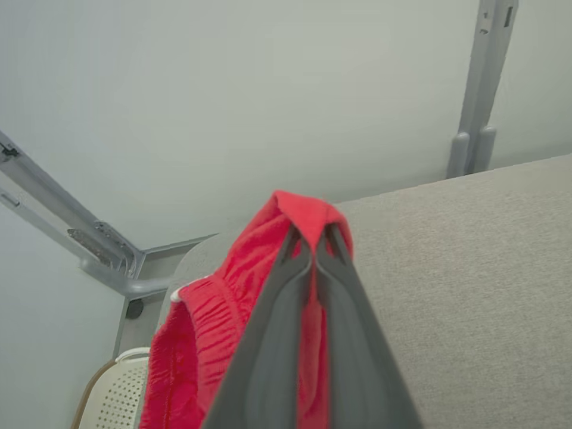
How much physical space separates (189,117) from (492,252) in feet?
1.93

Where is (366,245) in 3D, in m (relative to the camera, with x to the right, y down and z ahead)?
(0.110, 0.042, 0.391)

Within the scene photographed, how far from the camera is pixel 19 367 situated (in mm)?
515

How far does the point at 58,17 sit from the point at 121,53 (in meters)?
0.10

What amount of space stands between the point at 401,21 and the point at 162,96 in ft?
1.55

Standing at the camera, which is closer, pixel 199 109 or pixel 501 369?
pixel 501 369

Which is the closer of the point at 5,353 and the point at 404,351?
the point at 404,351

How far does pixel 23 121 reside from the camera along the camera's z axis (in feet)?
1.99

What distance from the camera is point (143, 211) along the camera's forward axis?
0.82 meters

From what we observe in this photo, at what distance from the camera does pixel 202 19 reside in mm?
485

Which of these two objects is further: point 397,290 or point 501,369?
point 397,290

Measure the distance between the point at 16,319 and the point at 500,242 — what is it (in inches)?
31.17

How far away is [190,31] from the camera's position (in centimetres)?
50.0

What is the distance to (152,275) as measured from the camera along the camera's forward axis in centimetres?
87.7

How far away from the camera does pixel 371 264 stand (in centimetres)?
36.8

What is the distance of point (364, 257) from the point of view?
0.38 m

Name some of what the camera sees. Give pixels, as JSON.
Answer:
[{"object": "pale perforated basket", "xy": [115, 391]}, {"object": "garment", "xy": [202, 334]}]

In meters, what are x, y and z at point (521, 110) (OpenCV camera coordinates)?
(0.548, -0.242, 0.626)
